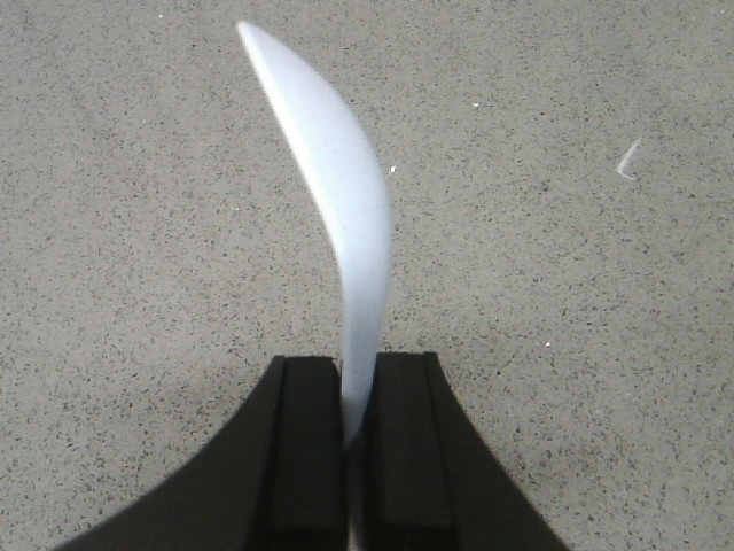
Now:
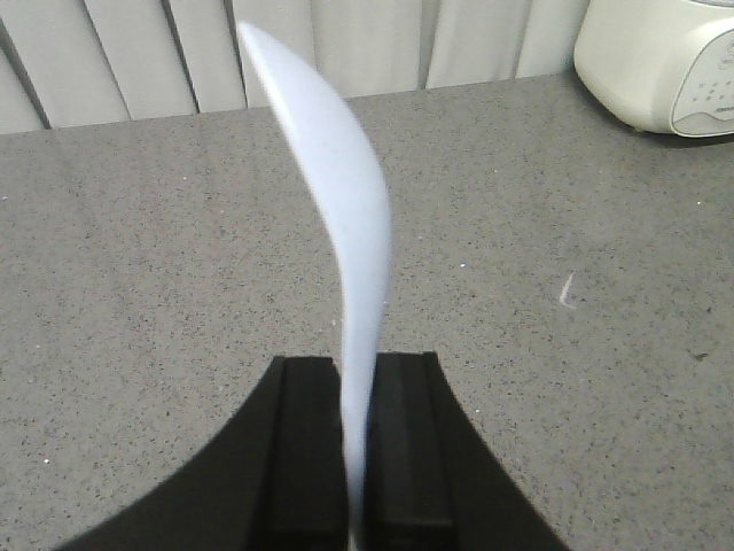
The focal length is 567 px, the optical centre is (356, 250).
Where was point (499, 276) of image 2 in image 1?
[577, 159]
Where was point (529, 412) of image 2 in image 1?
[610, 345]
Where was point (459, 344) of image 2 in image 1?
[521, 254]
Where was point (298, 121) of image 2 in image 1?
moved
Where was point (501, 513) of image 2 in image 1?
on the gripper
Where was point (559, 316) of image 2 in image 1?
[654, 216]
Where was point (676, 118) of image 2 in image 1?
out of view
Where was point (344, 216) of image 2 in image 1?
moved
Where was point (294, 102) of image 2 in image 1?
moved
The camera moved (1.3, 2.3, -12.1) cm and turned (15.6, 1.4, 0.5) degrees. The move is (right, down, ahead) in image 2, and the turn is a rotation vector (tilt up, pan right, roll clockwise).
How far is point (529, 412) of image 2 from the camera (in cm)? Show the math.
In image 1: (610, 345)
Lens distortion: small
Corrected for the turn = (610, 345) rotated by (-15.6, -1.4, -0.5) degrees = (616, 511)
Shift in y = 511 - 412 = 99 px
Pixels from centre = 511 - 250 = 261 px
Depth = (focal length * move down - pixels from centre * move ahead) / shift = (567 * 2.3 - 261 * (-12.1)) / 99 = (1304.1 - (-3158.1)) / 99 = 4462.2 / 99 = 45.1 cm
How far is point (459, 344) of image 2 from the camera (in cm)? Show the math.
In image 1: (521, 254)
Lens distortion: small
Corrected for the turn = (521, 254) rotated by (-15.6, -1.4, -0.5) degrees = (513, 411)
Shift in y = 411 - 344 = 67 px
Pixels from centre = 411 - 250 = 161 px
Depth = (focal length * move down - pixels from centre * move ahead) / shift = (567 * 2.3 - 161 * (-12.1)) / 67 = (1304.1 - (-1948.1)) / 67 = 3252.2 / 67 = 48.5 cm
